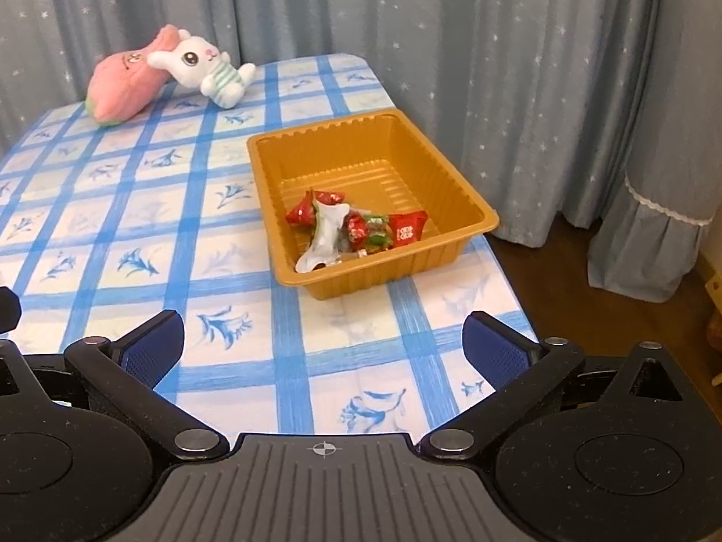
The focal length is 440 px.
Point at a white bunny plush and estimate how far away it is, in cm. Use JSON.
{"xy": [203, 64], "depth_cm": 72.2}
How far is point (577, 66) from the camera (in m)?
1.008
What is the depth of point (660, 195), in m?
0.995
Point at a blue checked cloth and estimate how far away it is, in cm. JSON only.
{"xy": [104, 216], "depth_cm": 56.2}
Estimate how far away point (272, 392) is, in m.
0.346
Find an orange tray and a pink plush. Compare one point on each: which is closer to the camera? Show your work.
Orange tray: at (464, 198), depth ≈ 42.9 cm
Pink plush: at (122, 91), depth ≈ 72.4 cm
Compare the depths: 42.9 < 72.4
Closer: orange tray
